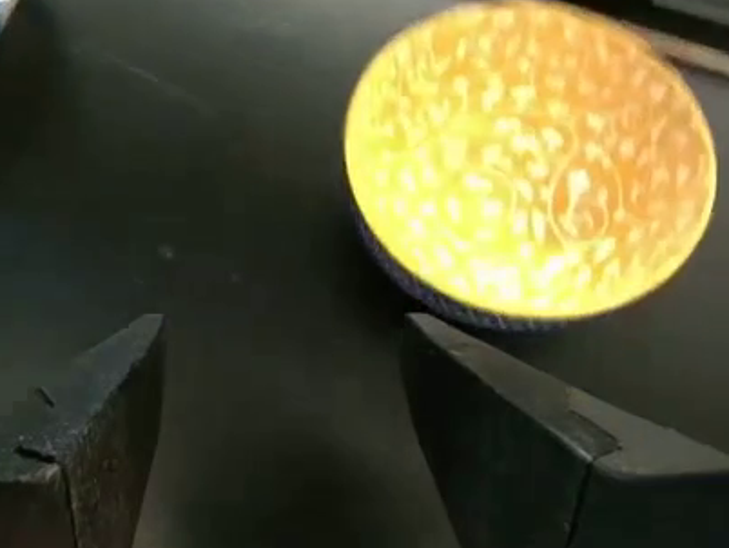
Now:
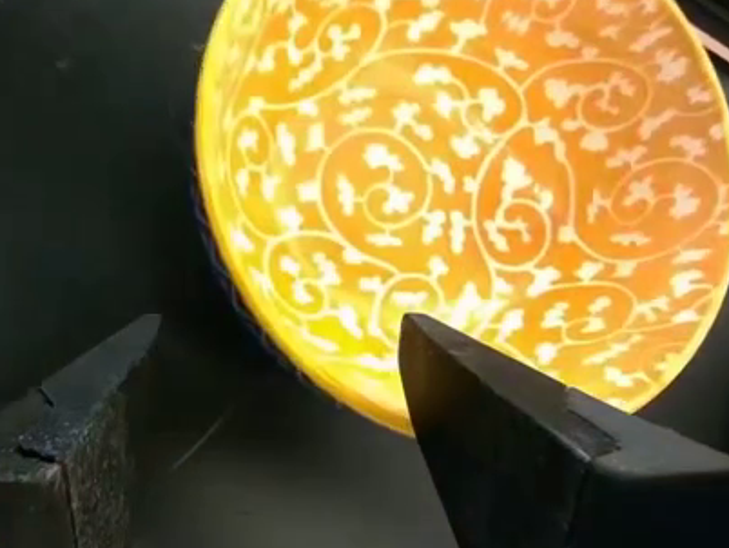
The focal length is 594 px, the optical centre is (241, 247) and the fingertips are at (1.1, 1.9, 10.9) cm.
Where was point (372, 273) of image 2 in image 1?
[477, 257]
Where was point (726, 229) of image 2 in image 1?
[709, 184]
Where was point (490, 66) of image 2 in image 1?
[545, 113]
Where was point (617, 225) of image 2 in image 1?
[650, 200]
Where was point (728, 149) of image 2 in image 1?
[701, 135]
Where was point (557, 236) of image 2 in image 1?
[613, 217]
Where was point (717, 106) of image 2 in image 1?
[693, 110]
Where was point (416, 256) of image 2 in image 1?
[508, 243]
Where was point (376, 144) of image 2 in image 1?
[471, 173]
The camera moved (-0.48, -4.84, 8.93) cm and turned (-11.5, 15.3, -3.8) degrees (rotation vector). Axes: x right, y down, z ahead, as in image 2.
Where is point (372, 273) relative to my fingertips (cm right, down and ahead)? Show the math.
Match in image 1: (477, 257)
Lens distortion: small
Without the rotation = (477, 257) rotated by (11.5, -15.3, 3.8) degrees = (312, 149)
Disparity in y = 149 - 273 = -124 px
Pixels from centre = 149 - 247 = -98 px
Depth = (focal length * move down - pixels from centre * move ahead) / disparity = (594 * (-4.84) - (-98) * 8.93) / (-124) = (-2874.96 - (-875.14)) / (-124) = -1999.82 / (-124) = 16.1 cm
Right of the camera = (x - centre x) * depth / focal length = (372 - 241) * 16.1 / 594 = 3.6 cm
Down from the camera = (y - centre y) * depth / focal length = (273 - 247) * 16.1 / 594 = 0.7 cm
From the fingertips = (right, down, depth) - fingertips = (3.6, 0.7, 16.1) - (1.1, 1.9, 10.9) = (2.5, -1.2, 5.2) cm
Between the fingers? no
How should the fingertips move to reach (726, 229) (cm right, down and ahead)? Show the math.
Match in image 1: (709, 184)
Lens distortion: small
Without the rotation = (709, 184) rotated by (11.5, -15.3, 3.8) degrees = (509, 101)
Disparity in x = 509 - 726 = -217 px
Pixels from centre = 509 - 241 = 268 px
Depth = (focal length * move right - pixels from centre * move ahead) / disparity = (594 * (-0.48) - 268 * 8.93) / (-217) = (-285.12 - 2393.24) / (-217) = -2678.36 / (-217) = 12.3 cm
Right of the camera ~ 10.2 cm
Down from the camera ~ -0.4 cm
From the fingertips = (right, down, depth) - fingertips = (10.2, -0.4, 12.3) - (1.1, 1.9, 10.9) = (9.1, -2.3, 1.4) cm
Between the fingers? no
